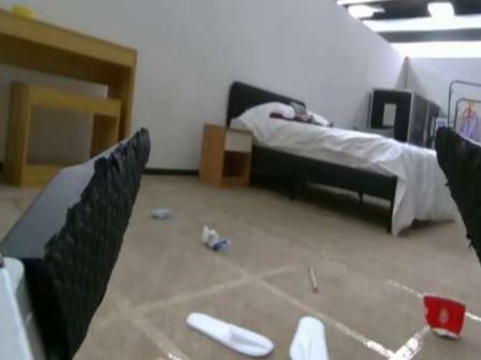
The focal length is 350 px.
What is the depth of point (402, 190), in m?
2.524
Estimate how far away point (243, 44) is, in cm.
393.1
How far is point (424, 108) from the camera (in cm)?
590.9
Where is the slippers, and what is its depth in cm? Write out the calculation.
Location: (229, 335)
Edges: (186, 320), (272, 351)
Size in the image = √((272 - 186)² + (351 - 320)²) = 91 px
Actual size ≈ 26.0 cm
Distance = focal length × actual size / size in the image = 350 × 26.0 / 91 = 100.0 cm
